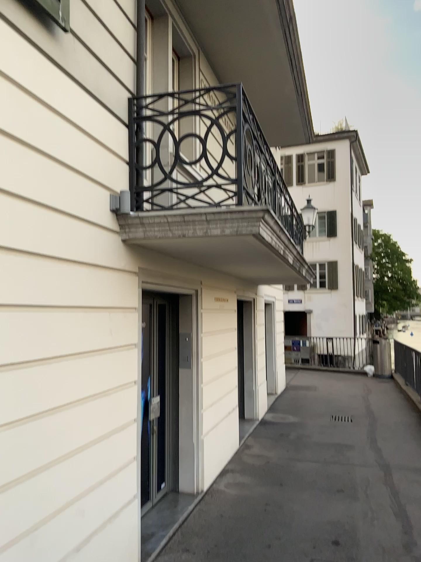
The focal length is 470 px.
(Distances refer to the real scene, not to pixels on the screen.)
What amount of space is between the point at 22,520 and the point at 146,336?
2621 millimetres

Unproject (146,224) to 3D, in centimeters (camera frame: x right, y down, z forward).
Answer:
(-44, -38, 321)

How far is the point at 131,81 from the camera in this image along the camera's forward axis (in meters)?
3.54

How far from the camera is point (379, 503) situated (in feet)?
15.6

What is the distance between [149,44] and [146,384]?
11.1ft

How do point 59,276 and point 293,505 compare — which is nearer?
point 59,276

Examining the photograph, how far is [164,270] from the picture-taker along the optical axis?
424 centimetres

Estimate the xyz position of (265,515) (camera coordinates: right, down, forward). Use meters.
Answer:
(0.50, 2.21, 4.38)

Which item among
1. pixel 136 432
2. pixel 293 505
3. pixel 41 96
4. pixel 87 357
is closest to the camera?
pixel 41 96

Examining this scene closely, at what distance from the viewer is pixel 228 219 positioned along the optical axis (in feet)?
10.2

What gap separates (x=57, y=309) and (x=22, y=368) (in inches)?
15.9

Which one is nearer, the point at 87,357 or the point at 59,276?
the point at 59,276

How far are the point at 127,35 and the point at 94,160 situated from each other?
1.17m

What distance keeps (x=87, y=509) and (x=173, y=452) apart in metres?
2.16

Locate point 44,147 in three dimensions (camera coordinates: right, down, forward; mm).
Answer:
(-890, -702, 2484)

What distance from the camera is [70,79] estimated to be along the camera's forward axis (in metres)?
2.76

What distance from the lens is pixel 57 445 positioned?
2541 mm

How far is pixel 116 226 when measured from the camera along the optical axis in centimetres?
327

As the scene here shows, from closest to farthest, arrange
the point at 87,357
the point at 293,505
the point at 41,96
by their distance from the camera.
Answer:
the point at 41,96, the point at 87,357, the point at 293,505

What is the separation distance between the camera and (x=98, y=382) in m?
3.00

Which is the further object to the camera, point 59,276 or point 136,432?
point 136,432

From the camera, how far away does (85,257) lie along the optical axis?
9.42 ft

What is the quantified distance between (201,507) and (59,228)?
3253 mm
